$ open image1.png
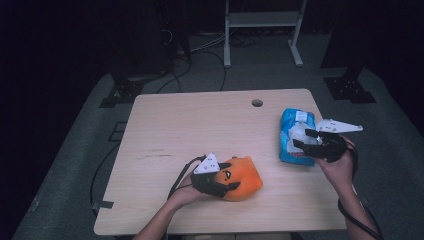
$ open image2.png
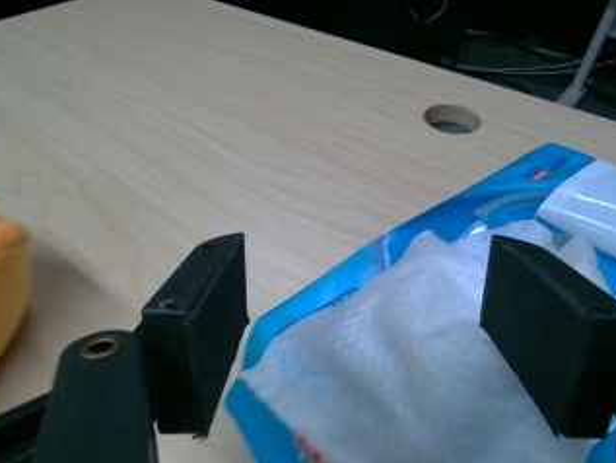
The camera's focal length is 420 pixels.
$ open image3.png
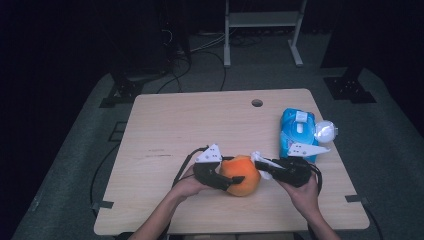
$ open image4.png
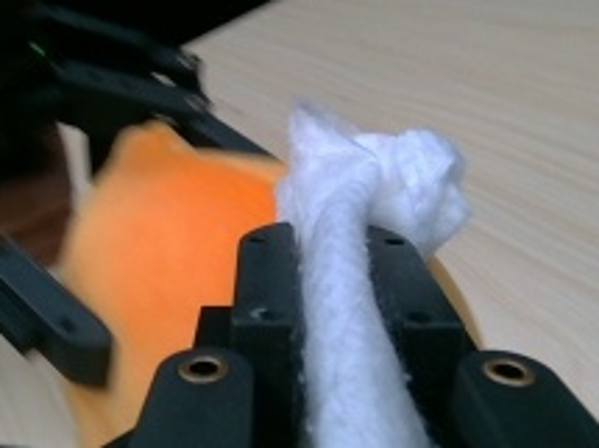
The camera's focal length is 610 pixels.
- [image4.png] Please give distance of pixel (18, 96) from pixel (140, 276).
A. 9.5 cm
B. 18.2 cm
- A
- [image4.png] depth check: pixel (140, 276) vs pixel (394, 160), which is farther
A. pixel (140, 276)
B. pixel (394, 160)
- B
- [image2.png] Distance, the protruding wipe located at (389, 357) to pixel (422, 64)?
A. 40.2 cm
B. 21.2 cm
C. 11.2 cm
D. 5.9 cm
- A
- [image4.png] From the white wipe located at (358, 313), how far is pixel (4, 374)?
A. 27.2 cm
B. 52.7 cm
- A
